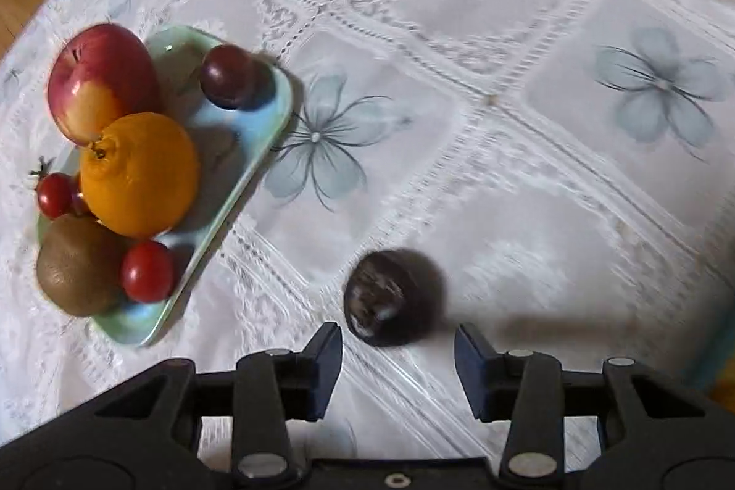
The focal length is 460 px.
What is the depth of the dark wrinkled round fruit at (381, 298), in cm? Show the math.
Real span ≈ 4.3 cm
Edge pixels: (344, 298), (442, 298)
Span in the image = 442 - 344 = 98 px
Distance from the camera = focal length * real span / span in the image = 460 * 4.3 / 98 = 20.2 cm
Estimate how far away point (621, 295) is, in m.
0.181
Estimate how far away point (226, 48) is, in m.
0.231
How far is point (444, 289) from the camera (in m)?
0.200
